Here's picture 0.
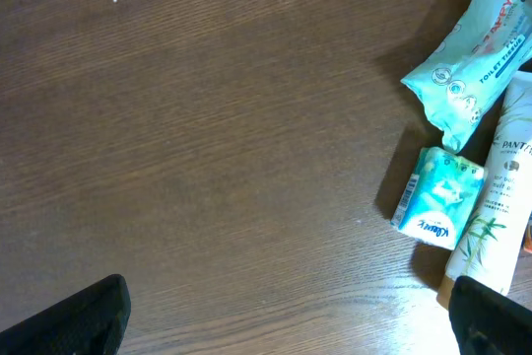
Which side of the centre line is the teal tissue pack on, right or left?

Right.

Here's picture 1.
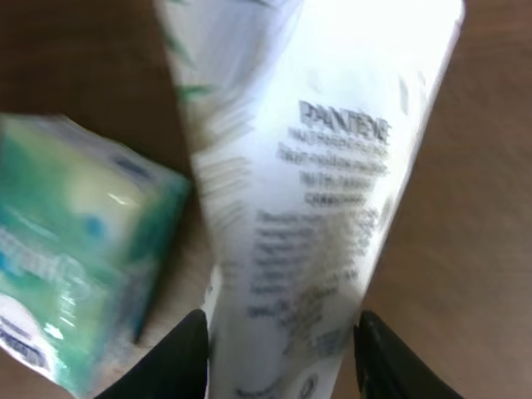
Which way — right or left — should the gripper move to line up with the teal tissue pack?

Left.

